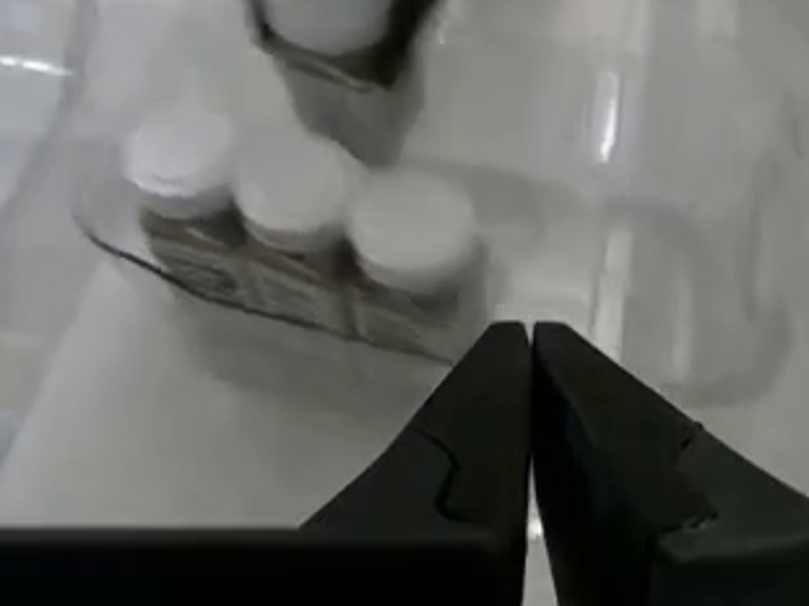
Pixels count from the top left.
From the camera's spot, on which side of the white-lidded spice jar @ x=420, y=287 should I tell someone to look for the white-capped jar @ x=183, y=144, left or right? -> left
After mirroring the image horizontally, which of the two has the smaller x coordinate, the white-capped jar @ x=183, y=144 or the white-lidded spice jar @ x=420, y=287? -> the white-lidded spice jar
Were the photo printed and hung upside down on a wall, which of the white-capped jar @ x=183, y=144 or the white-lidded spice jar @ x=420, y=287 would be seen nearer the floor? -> the white-capped jar
